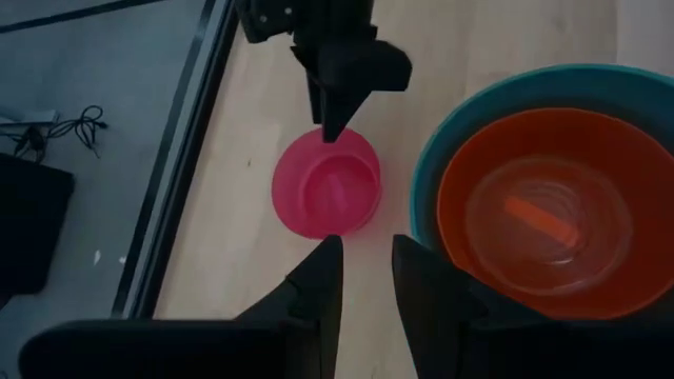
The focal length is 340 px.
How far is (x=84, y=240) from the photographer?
1.635 metres

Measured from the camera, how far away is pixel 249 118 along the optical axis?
18.11 inches

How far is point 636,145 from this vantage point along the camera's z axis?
19.0cm

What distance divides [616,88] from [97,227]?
196.8 cm

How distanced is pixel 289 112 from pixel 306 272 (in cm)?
38.4

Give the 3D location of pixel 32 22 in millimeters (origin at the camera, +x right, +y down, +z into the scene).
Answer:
(-2278, -1262, 2508)

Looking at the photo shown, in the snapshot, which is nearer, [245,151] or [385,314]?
[385,314]

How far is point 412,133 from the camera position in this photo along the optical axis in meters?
0.368

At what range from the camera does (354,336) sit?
1.092 ft

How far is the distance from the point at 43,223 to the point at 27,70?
4.587ft

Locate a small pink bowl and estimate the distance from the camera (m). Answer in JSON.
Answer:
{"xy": [323, 188], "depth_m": 0.388}

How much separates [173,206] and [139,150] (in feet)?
4.807

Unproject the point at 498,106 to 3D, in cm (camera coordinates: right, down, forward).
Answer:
(10.1, -5.5, 21.5)

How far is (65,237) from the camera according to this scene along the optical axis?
169.4cm

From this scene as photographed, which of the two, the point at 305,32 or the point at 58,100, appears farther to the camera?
the point at 58,100

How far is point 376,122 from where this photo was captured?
38.7cm

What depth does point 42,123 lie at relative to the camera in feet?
6.661

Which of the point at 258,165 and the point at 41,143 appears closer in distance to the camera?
the point at 258,165
